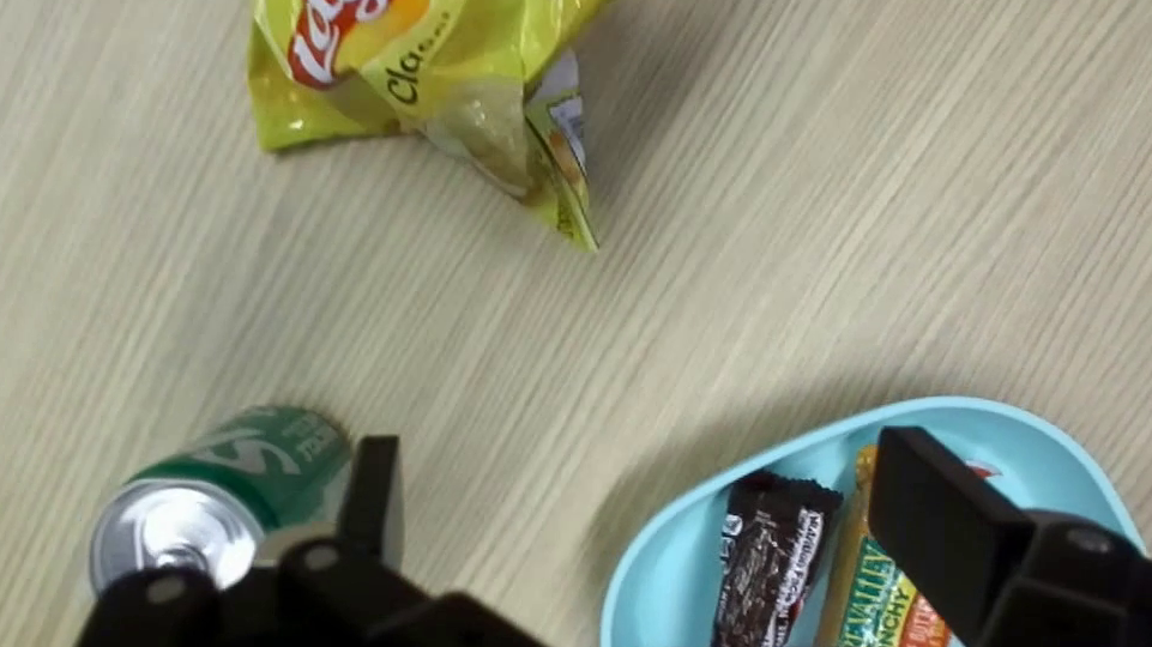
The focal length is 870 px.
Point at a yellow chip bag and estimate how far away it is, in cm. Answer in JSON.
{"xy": [409, 34], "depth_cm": 25.2}
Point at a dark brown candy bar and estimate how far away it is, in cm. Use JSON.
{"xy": [782, 511], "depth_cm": 29.8}
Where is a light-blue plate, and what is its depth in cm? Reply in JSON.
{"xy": [664, 588], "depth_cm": 33.6}
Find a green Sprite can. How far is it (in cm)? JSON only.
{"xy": [211, 511], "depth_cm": 23.9}
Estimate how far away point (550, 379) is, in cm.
33.3
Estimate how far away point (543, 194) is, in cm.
26.9
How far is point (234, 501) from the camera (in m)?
0.24
